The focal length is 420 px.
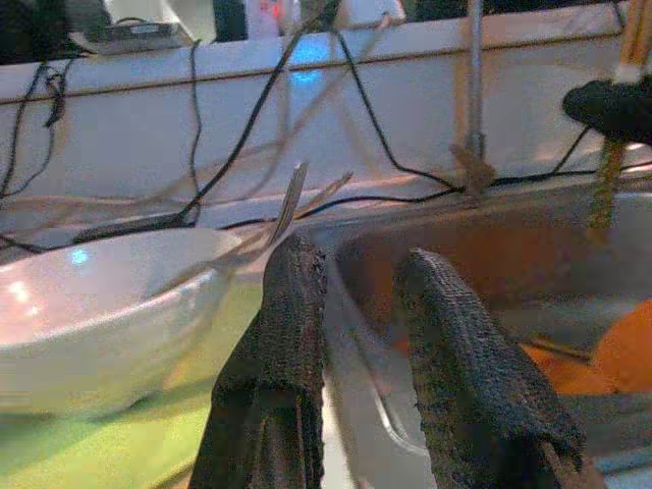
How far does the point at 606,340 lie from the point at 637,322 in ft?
0.147

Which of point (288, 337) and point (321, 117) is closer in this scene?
point (288, 337)

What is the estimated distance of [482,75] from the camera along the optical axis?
0.578 meters

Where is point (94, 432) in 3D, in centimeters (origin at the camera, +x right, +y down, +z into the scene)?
(-11.3, 8.8, 19.7)

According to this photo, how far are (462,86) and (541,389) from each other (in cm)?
58.4

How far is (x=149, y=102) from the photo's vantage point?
51.2 centimetres

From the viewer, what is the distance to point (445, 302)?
0.250 feet

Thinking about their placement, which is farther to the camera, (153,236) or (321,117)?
(321,117)

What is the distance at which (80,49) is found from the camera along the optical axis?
0.484m

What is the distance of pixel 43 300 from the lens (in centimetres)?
25.2

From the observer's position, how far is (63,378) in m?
0.162

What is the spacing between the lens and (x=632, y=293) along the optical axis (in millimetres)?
545

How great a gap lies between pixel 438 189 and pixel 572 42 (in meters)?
0.280

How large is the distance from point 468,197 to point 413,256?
512 mm

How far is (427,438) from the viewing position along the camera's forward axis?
0.260ft

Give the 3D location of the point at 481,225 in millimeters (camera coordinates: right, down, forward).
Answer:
(199, -28, 543)

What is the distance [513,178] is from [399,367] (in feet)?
1.644

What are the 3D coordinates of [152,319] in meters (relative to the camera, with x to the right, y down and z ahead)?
(-0.072, 0.029, 0.168)

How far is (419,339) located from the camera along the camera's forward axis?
8.6 centimetres

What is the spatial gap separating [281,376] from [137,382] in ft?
0.515

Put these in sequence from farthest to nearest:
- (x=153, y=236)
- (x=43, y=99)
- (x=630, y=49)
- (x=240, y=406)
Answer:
(x=43, y=99)
(x=153, y=236)
(x=630, y=49)
(x=240, y=406)

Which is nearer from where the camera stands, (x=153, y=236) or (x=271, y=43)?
(x=153, y=236)

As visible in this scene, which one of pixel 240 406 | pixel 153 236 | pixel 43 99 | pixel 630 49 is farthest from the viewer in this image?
pixel 43 99
